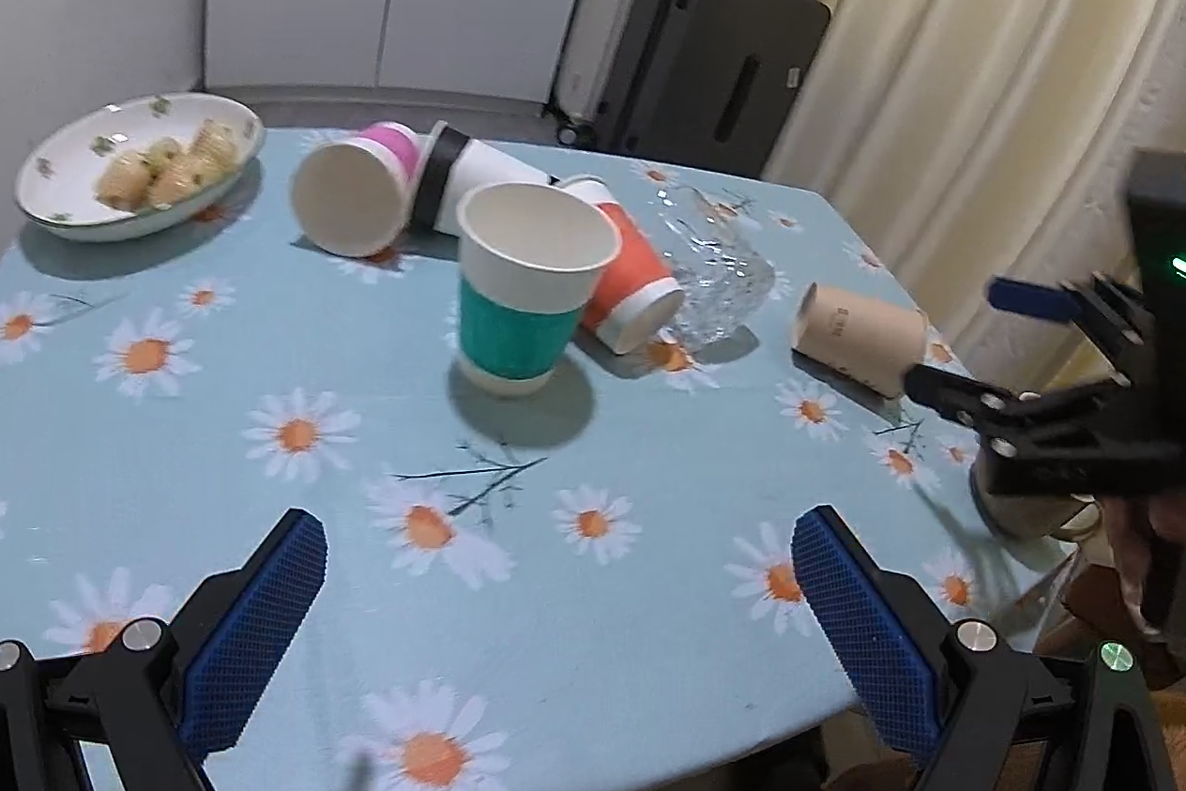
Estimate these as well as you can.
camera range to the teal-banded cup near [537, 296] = 9.8 in.
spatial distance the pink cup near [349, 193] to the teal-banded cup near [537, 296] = 6.3 in.
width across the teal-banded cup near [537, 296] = 2.4 in.
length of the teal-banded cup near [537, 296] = 4.2 in.
